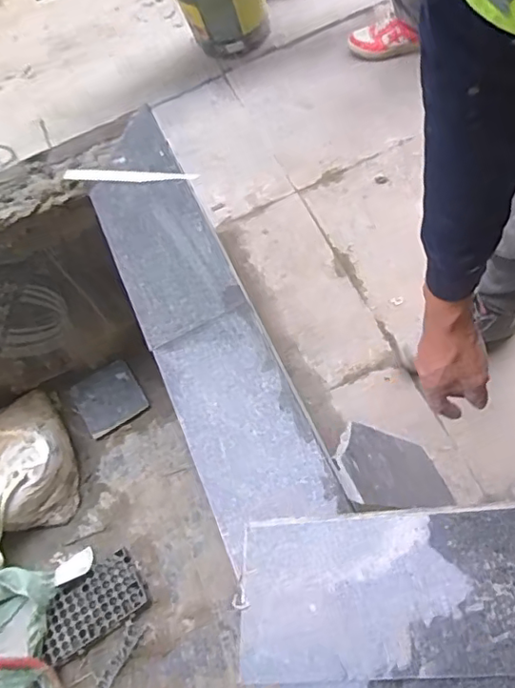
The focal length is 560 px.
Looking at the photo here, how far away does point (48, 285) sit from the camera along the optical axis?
146.3 cm

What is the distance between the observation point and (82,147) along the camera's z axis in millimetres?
1341

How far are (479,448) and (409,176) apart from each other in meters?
0.82

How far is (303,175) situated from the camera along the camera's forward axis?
1.72 meters

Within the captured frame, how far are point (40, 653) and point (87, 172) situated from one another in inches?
41.64

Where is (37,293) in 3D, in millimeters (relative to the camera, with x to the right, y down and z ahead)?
(-507, -108, 1468)

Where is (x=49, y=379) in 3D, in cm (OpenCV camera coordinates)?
(-56.5, 11.2, 169.4)

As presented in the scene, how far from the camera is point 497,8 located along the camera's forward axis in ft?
0.94

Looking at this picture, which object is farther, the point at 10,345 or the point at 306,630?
the point at 10,345

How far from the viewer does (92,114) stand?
2.23 m

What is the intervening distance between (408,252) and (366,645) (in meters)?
1.06

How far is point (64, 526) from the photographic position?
59.88 inches

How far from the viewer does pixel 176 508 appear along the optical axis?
4.755ft

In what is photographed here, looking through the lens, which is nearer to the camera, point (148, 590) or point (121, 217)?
point (121, 217)

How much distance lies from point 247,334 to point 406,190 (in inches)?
34.40

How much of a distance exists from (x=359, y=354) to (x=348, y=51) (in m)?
1.17

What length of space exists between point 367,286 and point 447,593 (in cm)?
93.2

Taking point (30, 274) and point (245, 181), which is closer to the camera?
point (30, 274)

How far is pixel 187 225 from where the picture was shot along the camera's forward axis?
1.10 metres

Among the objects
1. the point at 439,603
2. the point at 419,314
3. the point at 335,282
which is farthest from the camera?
the point at 335,282

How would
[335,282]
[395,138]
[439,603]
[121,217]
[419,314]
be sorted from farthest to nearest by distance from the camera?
[395,138]
[335,282]
[419,314]
[121,217]
[439,603]

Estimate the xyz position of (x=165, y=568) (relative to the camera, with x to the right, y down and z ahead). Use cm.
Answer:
(-22.0, 55.8, 139.0)

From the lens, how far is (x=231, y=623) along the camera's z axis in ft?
4.20
